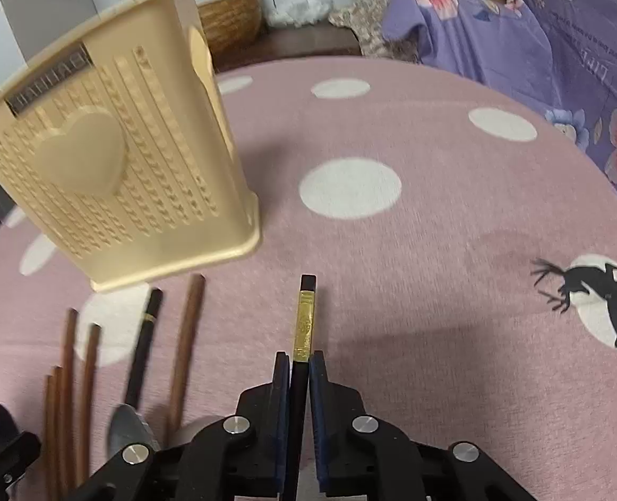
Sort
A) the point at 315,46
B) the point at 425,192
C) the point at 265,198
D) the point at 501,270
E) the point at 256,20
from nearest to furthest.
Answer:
the point at 501,270 < the point at 425,192 < the point at 265,198 < the point at 315,46 < the point at 256,20

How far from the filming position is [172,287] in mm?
193

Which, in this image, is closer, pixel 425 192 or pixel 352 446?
pixel 352 446

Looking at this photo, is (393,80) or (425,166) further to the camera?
(393,80)

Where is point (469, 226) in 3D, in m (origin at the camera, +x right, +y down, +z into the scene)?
(0.099, -0.016, 0.184)

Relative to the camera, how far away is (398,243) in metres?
0.184

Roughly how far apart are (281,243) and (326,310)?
0.057m

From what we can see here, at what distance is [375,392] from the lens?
0.429ft

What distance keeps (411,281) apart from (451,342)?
0.131 ft

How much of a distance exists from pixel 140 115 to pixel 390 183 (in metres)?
0.166

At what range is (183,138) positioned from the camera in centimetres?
13.8

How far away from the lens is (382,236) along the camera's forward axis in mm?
190

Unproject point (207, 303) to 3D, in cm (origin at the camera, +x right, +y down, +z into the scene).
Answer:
(-5.8, 3.0, 17.9)

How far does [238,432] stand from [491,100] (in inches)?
15.34

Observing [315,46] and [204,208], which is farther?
[315,46]

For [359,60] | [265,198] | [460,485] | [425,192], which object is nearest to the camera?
[460,485]

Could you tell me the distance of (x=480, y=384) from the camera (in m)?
0.122

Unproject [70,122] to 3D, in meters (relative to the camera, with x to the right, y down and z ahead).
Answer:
(-0.108, -0.062, 0.112)

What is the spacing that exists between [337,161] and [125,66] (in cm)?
17.7

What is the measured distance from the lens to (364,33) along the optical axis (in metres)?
0.607

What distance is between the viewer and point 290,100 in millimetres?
355

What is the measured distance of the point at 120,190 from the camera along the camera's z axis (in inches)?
5.87

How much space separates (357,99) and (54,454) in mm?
406
